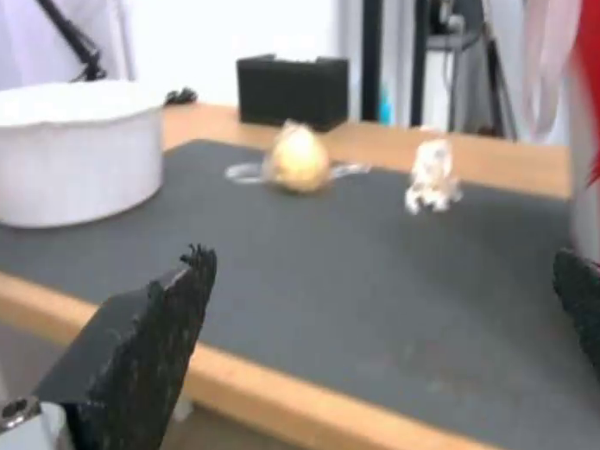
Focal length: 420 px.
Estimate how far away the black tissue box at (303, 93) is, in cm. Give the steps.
True span ≈ 22.1 cm
Edge pixels: (238, 89), (347, 96)
Span in pixels = sqrt((347 - 238)^2 + (96 - 89)^2) = 109 px
Depth = focal length * true span / span in pixels = 420 * 22.1 / 109 = 85.2 cm
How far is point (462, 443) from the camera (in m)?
0.268
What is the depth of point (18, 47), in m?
1.184
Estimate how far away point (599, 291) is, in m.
0.108
